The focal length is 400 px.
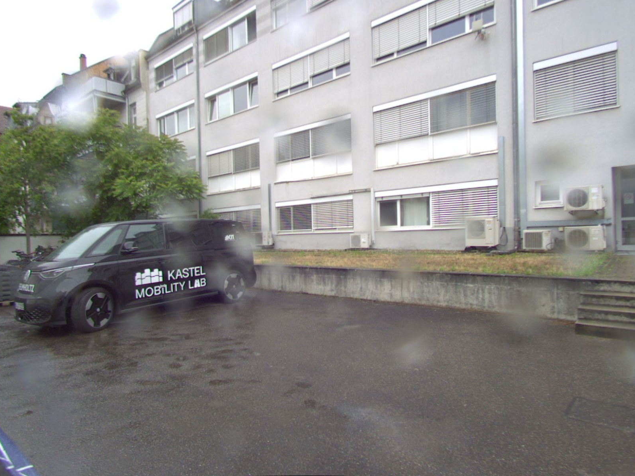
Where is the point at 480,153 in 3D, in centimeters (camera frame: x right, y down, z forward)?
(506, -255, 1243)

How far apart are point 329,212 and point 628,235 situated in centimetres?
957

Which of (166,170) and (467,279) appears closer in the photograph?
(467,279)

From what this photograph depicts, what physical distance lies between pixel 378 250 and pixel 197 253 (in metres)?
7.63

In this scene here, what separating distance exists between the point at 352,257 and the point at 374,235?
8.18 feet

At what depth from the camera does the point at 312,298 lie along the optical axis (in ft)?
30.4

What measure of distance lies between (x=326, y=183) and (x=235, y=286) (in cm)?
822

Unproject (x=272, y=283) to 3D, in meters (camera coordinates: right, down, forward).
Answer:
(-1.18, 1.16, 10.35)

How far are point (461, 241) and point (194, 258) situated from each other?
850 cm

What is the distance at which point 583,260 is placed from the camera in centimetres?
828

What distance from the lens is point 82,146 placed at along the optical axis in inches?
678

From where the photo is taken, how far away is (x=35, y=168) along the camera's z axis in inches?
638

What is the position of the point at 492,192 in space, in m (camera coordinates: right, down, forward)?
(5.28, -1.35, 12.11)

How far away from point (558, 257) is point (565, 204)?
253 cm

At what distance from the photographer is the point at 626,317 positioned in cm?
538

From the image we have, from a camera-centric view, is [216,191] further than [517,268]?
Yes

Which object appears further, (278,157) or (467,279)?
(278,157)

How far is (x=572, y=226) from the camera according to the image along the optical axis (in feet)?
34.9

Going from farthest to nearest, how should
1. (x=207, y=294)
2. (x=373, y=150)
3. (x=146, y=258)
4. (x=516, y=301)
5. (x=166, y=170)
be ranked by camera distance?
1. (x=166, y=170)
2. (x=373, y=150)
3. (x=207, y=294)
4. (x=146, y=258)
5. (x=516, y=301)

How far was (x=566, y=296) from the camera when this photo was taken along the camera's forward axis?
6.25 metres

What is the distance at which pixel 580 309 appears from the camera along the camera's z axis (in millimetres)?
6097

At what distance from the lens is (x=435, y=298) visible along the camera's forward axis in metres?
7.56

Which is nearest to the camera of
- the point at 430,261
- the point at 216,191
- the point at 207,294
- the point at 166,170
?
the point at 207,294
